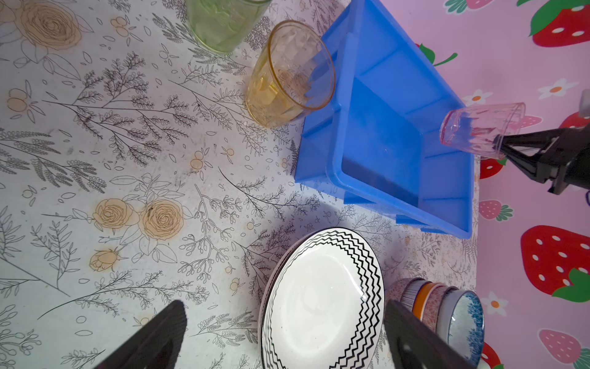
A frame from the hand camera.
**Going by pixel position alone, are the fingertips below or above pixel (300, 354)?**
The fingertips appear above pixel (300, 354) in the frame.

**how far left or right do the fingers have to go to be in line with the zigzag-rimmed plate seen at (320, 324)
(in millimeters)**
51mm right, approximately.

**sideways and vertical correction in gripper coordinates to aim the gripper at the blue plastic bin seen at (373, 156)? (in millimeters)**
The gripper should go 172mm right and 31mm down.

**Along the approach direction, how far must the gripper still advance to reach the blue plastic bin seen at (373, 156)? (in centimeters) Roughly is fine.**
32cm from the fingertips.

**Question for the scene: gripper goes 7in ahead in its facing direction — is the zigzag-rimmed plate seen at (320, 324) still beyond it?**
no

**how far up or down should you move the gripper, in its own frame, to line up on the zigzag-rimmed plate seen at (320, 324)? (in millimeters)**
Shift 201mm down.

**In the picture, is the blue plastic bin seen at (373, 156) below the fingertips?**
No.

